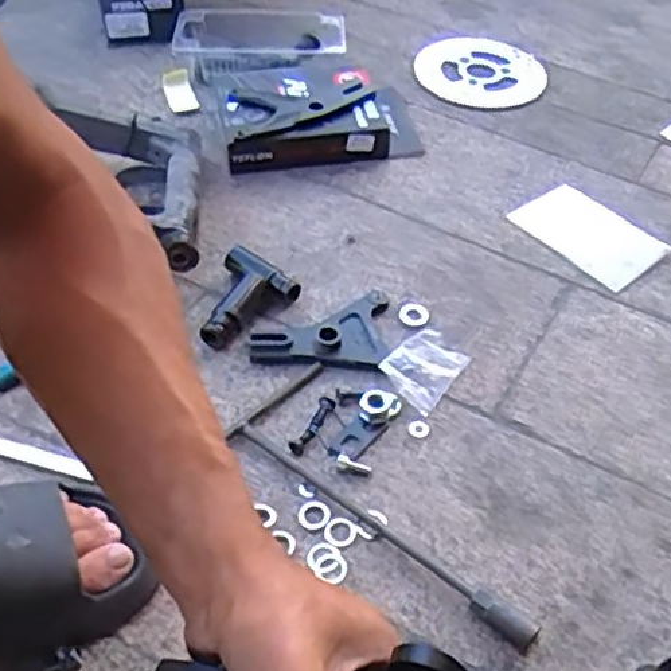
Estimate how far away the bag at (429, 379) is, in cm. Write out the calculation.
Opposite edges: (441, 338), (396, 395)
True size ~ 6.4 cm
Size in the image = sqrt((441 - 396)**2 + (395 - 338)**2) = 73 px
Focal length ~ 800 px
Distance from the camera = focal length * true size / size in the image = 800 * 6.4 / 73 = 70.1 cm
